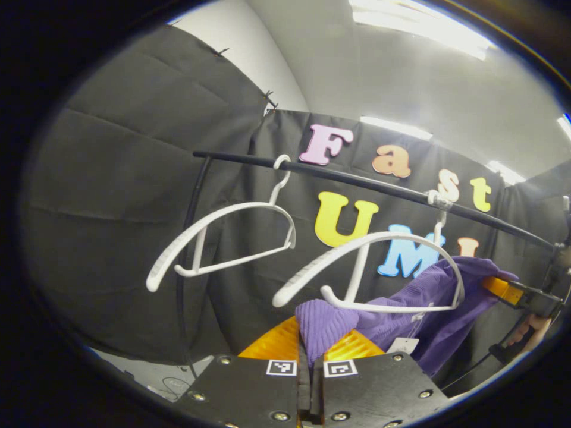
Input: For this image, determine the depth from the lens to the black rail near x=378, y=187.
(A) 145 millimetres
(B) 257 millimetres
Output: B
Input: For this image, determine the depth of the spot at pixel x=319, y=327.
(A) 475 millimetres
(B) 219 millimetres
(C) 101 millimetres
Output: C
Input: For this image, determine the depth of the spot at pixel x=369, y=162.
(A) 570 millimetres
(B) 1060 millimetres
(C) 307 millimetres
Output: B
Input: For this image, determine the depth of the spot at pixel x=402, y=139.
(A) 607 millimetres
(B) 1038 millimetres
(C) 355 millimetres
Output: B
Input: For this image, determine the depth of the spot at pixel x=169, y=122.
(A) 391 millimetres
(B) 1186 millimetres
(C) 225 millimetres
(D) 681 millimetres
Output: D
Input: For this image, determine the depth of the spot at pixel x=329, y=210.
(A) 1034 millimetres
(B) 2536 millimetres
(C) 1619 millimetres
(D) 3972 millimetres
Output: A
